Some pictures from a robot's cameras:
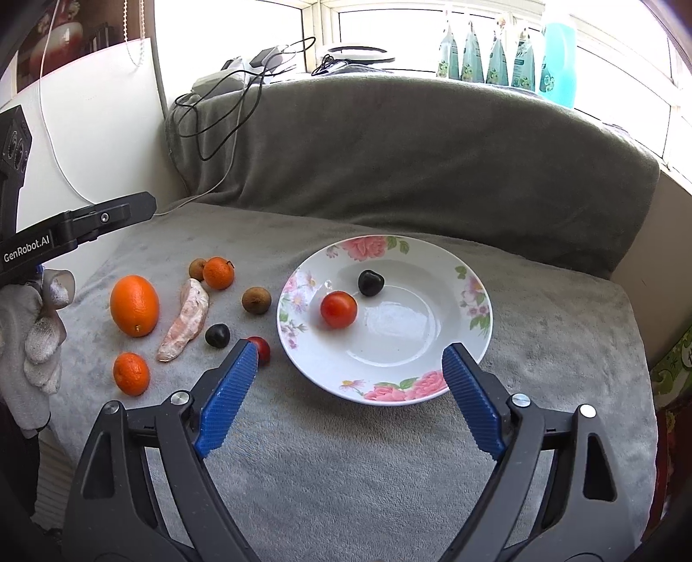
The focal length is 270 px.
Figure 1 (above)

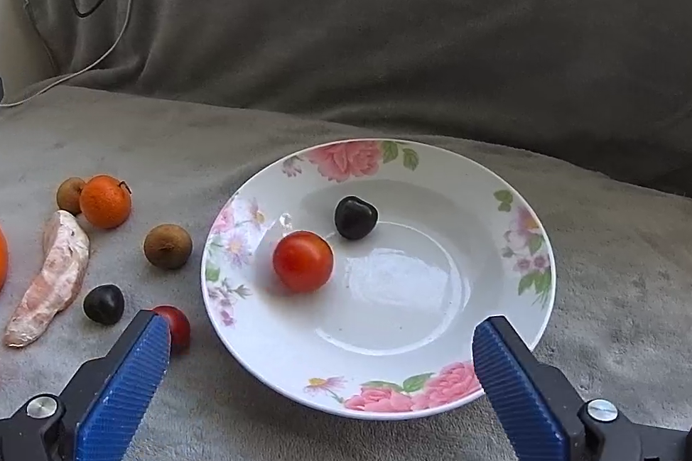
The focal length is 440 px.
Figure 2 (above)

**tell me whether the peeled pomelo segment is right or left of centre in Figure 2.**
Left

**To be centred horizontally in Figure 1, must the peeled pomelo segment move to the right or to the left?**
Right

